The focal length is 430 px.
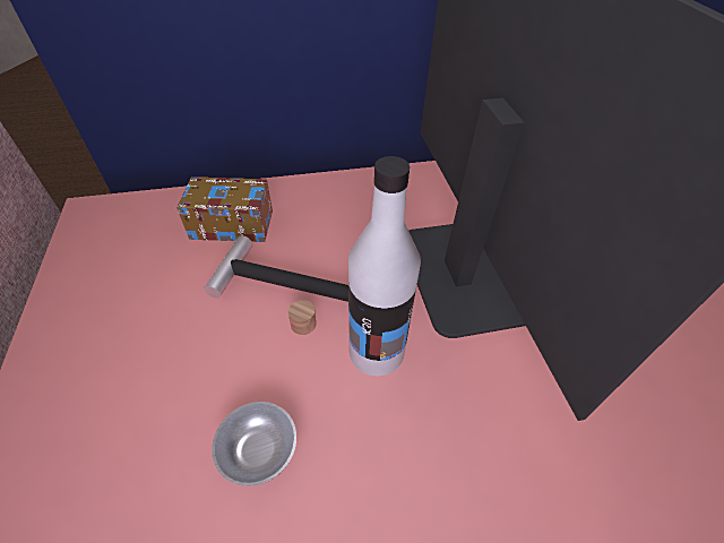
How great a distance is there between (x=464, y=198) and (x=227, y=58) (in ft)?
1.910

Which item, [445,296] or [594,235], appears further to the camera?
[445,296]

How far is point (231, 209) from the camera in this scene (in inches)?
26.58

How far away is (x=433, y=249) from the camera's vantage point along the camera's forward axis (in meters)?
0.710

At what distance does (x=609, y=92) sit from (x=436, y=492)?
42.4cm

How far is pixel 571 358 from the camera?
1.440 feet

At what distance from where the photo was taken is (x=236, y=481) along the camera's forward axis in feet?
1.486

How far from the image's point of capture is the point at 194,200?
68.5 centimetres

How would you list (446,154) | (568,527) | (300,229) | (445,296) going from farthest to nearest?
(300,229)
(446,154)
(445,296)
(568,527)

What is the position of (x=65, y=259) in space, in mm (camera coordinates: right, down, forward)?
(-477, -19, 694)

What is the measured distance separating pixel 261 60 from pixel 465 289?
613 mm

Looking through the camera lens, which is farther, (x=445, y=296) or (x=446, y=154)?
(x=446, y=154)

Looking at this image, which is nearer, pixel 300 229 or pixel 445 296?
pixel 445 296

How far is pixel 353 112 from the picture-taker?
3.248 ft

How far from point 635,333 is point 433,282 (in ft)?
1.098

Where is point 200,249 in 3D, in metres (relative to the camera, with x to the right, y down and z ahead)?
(-0.266, -0.036, 0.714)

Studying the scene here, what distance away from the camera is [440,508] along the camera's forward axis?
0.467m

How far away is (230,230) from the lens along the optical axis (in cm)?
70.8

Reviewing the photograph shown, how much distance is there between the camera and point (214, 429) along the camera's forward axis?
51.9 centimetres

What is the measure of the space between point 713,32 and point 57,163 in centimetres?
283.4

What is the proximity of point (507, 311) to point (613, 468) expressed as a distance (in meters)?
0.228

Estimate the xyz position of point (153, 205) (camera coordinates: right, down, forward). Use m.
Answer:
(-0.379, -0.120, 0.785)

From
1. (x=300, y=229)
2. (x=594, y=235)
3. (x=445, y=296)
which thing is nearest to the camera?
(x=594, y=235)
